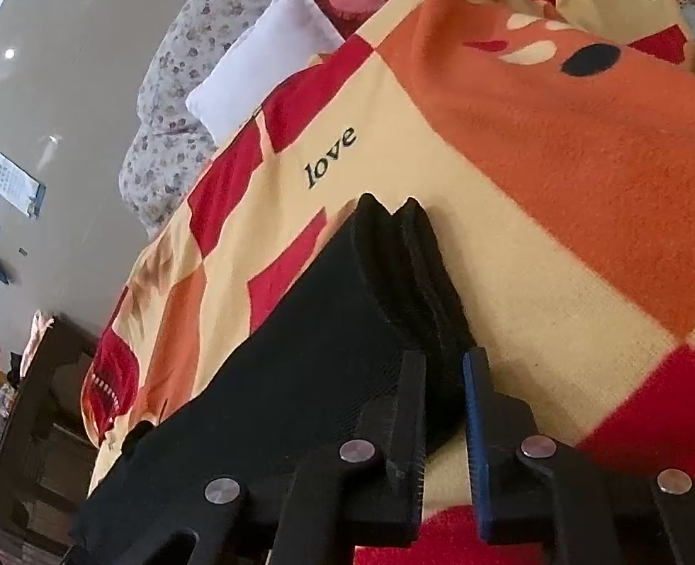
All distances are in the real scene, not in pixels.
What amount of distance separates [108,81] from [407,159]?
1.482m

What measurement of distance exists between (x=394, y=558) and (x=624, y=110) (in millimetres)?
165

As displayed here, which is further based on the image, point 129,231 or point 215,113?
point 129,231

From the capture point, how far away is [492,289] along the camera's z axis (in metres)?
0.135

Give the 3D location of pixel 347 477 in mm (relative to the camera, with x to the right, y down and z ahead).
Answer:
(-1, 35, 74)

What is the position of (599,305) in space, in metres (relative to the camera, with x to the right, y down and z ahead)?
(0.063, 0.007, 0.097)

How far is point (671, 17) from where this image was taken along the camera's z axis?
28.1 centimetres

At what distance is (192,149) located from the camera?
3.503ft

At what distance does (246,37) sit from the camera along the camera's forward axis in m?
0.899

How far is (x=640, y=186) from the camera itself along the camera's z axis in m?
0.099

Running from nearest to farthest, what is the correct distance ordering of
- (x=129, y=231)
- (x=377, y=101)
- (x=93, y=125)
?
(x=377, y=101), (x=93, y=125), (x=129, y=231)

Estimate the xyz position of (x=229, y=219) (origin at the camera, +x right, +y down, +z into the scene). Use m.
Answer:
(-0.112, -0.057, 0.398)

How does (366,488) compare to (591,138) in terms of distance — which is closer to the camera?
(366,488)

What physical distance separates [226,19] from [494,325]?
110.0 centimetres

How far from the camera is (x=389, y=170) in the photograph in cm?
24.8

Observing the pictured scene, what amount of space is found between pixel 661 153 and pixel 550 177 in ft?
0.134

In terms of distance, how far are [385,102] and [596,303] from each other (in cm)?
24.5

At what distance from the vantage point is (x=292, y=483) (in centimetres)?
7.4

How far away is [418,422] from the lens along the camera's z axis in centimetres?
8.9

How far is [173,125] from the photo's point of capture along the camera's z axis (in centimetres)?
107.4

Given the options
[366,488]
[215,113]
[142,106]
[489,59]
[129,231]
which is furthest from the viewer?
[129,231]

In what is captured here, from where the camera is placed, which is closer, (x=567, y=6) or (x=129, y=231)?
(x=567, y=6)

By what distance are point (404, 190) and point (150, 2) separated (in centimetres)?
140.6
